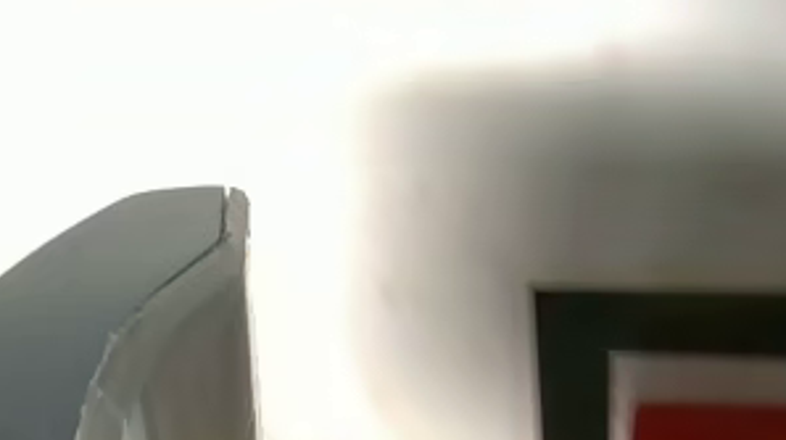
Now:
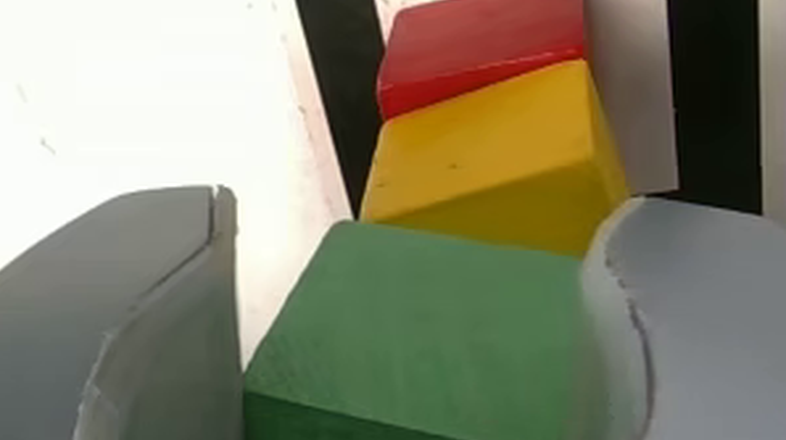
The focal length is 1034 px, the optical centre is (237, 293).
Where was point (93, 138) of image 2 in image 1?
[308, 432]
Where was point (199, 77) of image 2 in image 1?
[424, 409]
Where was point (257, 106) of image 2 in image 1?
out of view
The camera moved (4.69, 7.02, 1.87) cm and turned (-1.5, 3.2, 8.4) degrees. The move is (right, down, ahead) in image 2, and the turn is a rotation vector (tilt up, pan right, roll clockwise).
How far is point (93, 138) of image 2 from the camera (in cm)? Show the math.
In image 1: (308, 432)
Lens distortion: small
Corrected for the turn = (308, 432) rotated by (1.5, -3.2, -8.4) degrees = (268, 397)
Disparity in y = 397 - 138 = 259 px
Pixels from centre = 397 - 293 = 104 px
Depth = (focal length * move down - pixels from centre * move ahead) / disparity = (1034 * 7.02 - 104 * 1.87) / 259 = (7258.68 - 194.48) / 259 = 7064.2 / 259 = 27.3 cm
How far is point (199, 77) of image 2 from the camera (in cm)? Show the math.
In image 1: (424, 409)
Lens distortion: small
Corrected for the turn = (424, 409) rotated by (1.5, -3.2, -8.4) degrees = (377, 357)
Disparity in y = 357 - 77 = 280 px
Pixels from centre = 357 - 293 = 64 px
Depth = (focal length * move down - pixels from centre * move ahead) / disparity = (1034 * 7.02 - 64 * 1.87) / 280 = (7258.68 - 119.68) / 280 = 7139 / 280 = 25.5 cm
